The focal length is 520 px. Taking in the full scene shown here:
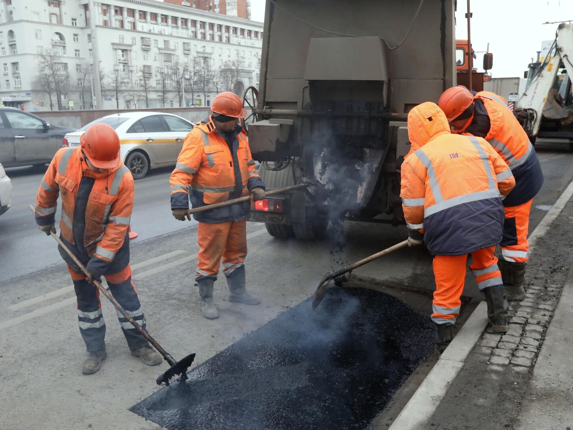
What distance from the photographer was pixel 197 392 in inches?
124

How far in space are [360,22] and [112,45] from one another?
73120mm

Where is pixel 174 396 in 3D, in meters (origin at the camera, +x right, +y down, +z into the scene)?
(-0.67, 1.08, 3.10)

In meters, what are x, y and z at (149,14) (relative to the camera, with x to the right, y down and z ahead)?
(-20.08, -29.38, 76.21)

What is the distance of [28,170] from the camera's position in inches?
517

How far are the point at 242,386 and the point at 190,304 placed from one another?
1.44 metres

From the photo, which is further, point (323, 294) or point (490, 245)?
point (323, 294)

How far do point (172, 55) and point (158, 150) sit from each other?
71315 mm

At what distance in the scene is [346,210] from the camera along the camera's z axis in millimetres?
5335

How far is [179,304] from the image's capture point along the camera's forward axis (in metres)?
4.47

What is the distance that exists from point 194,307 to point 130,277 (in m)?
0.96

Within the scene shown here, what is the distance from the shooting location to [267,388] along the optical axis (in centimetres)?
319

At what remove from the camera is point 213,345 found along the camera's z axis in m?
3.73

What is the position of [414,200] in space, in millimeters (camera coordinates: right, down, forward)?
(841, -93, 3474)

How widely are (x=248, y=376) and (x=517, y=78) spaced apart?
2024cm

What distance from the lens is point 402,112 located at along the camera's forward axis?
521 cm

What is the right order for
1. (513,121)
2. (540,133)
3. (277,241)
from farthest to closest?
1. (540,133)
2. (277,241)
3. (513,121)

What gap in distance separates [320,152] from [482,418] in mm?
3271

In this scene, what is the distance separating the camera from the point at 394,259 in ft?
18.5

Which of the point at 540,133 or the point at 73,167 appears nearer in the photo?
the point at 73,167

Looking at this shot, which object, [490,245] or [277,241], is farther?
[277,241]

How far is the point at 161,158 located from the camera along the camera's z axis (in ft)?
39.6

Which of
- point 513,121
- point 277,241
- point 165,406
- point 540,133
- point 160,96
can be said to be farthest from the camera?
point 160,96
